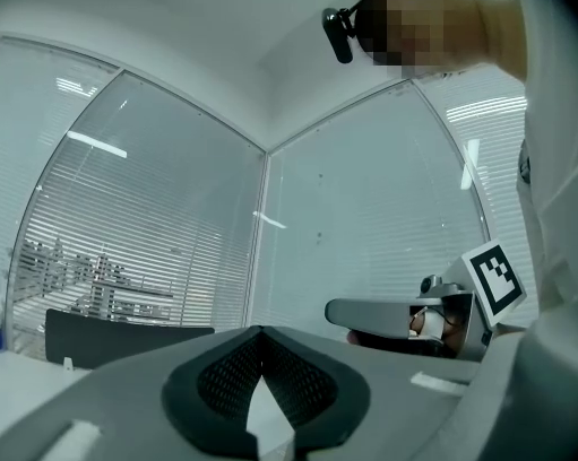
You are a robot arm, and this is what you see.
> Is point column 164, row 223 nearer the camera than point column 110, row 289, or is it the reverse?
Point column 110, row 289.
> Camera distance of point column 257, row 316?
90.9 cm.
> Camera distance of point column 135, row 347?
44.2 cm.
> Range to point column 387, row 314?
11.8 cm.
